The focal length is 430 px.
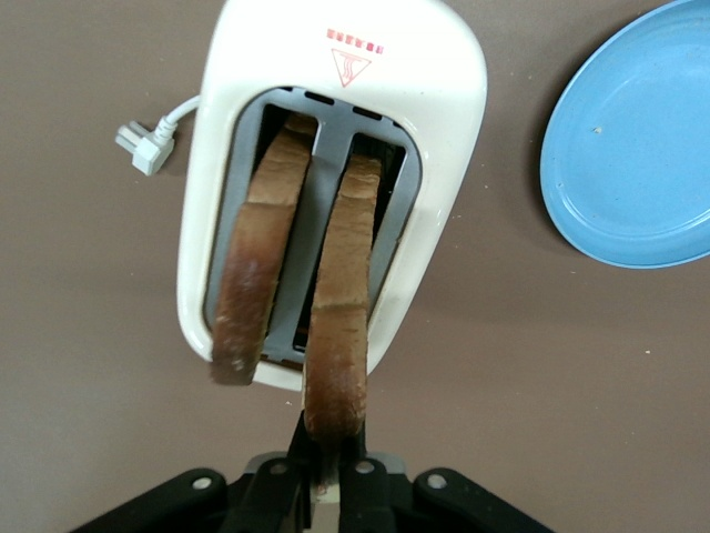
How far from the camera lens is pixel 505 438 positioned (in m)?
0.49

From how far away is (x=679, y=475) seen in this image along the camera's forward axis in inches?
19.96

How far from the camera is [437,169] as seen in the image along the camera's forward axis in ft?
0.65

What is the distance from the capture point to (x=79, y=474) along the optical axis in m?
0.56

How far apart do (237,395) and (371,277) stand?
32.2cm

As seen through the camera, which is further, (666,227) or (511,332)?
(511,332)

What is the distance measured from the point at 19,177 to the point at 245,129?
30.7 centimetres

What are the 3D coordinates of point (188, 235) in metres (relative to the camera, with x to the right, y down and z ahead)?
(-0.087, -0.018, 0.220)

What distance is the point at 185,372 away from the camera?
0.47 meters

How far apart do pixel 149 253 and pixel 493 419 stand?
401 mm

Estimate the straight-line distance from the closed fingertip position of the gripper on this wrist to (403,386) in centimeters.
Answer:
31.2

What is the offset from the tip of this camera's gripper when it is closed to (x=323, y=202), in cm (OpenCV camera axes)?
(-0.7, -9.5, 4.4)

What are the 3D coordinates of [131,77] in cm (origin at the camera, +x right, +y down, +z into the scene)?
(-17.8, -15.2, 33.4)

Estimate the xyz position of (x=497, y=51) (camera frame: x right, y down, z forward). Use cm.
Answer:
(10.3, -16.2, 31.5)

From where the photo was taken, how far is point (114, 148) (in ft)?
1.18

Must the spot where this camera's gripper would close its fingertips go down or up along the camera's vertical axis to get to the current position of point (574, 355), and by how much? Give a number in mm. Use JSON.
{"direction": "down", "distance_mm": 24}

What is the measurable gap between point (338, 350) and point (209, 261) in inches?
4.95

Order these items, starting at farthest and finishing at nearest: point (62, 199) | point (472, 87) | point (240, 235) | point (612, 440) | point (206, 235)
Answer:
point (612, 440) > point (62, 199) > point (206, 235) > point (472, 87) > point (240, 235)

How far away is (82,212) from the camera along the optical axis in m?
0.39

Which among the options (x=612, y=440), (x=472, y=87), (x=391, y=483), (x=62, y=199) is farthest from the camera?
(x=612, y=440)

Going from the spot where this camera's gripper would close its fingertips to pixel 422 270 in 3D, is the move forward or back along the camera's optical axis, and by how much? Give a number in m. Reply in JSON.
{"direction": "forward", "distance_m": 0.062}

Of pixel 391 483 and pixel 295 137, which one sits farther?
pixel 295 137

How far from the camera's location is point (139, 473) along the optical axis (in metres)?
0.55

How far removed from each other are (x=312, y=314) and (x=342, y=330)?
0.01 meters

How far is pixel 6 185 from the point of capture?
37.9cm

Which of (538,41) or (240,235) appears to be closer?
(240,235)

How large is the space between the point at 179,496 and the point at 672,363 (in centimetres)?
49.5
